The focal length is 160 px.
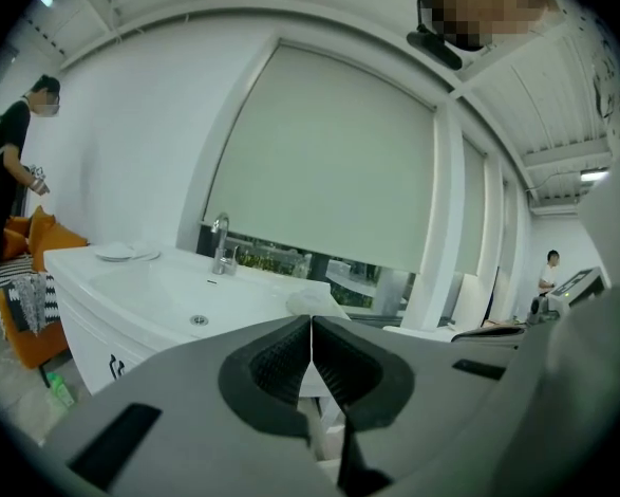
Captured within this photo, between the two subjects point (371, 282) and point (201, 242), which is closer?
point (201, 242)

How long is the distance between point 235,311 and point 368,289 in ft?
5.136

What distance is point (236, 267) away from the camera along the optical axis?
2.139 feet

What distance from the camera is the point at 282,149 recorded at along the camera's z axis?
0.817 metres

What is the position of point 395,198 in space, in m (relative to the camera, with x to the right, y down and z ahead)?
(0.590, -0.339, 0.978)

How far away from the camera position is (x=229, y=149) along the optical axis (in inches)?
30.11

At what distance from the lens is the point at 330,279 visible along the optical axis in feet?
5.720

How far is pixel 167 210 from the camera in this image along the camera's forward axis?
59.3 cm

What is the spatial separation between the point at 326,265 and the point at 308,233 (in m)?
0.253

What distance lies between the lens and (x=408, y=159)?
0.966 metres

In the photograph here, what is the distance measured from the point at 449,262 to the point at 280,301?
1.197 m

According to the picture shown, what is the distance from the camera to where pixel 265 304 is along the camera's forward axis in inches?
20.77

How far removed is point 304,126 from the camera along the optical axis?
817 millimetres

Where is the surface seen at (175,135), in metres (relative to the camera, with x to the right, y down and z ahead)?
(-0.686, -0.559, 0.543)

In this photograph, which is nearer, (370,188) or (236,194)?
(236,194)

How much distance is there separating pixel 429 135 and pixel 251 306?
175.7 cm

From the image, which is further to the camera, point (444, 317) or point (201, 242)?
point (444, 317)

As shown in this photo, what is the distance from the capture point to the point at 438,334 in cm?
96.1

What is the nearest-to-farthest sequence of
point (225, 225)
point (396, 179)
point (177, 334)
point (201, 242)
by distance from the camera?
1. point (177, 334)
2. point (225, 225)
3. point (201, 242)
4. point (396, 179)

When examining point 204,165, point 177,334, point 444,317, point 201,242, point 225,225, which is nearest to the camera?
point 177,334

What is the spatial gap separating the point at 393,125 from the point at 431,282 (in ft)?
3.967

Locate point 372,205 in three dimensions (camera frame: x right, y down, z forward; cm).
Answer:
(40.1, -27.2, 95.4)

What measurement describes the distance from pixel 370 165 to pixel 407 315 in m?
1.162
